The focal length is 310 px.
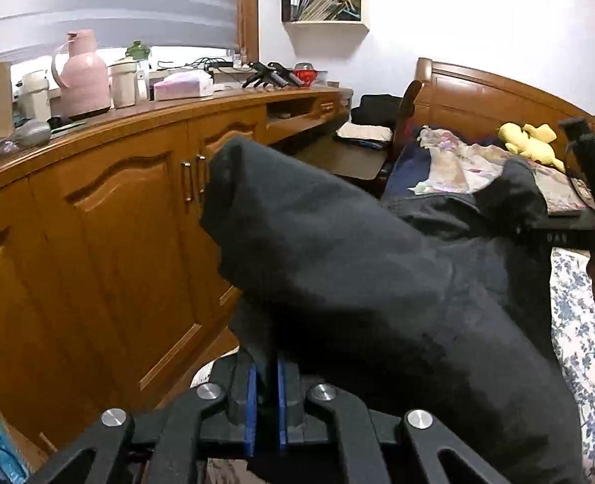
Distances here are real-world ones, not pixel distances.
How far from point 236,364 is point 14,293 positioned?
0.49 meters

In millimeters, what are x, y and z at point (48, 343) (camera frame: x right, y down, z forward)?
(-442, 177, 399)

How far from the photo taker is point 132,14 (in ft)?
2.54

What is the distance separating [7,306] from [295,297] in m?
0.51

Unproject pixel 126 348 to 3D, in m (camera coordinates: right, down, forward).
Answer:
(-0.379, 0.235, 0.587)

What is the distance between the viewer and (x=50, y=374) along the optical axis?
0.40 metres

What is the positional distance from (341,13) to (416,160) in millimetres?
1133

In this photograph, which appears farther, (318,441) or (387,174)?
(387,174)

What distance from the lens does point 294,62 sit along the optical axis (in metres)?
1.83

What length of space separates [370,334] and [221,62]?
4.547 feet

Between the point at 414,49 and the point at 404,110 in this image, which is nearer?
the point at 404,110

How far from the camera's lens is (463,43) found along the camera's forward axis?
1414 mm

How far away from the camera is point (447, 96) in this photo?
1537mm

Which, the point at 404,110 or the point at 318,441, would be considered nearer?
the point at 318,441

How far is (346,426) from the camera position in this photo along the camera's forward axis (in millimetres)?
64

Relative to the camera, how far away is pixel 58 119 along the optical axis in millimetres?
478

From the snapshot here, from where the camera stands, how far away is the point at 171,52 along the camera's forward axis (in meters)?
1.01

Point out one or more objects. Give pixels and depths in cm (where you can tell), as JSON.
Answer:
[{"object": "wooden cabinets", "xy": [117, 230], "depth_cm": 51.7}, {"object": "dark garment", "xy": [377, 271], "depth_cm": 9.7}, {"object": "yellow plush toy", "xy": [528, 143]}, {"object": "cluttered counter", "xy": [157, 113], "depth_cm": 52.8}]
